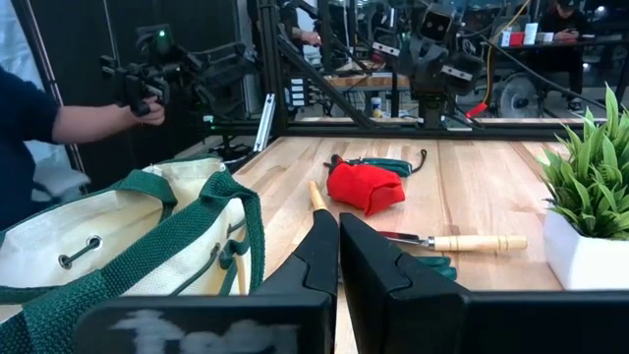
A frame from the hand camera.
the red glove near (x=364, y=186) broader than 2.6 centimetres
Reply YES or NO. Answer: YES
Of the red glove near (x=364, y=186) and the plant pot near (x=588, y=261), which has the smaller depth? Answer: plant pot
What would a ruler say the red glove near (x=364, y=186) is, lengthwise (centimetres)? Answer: 10.4
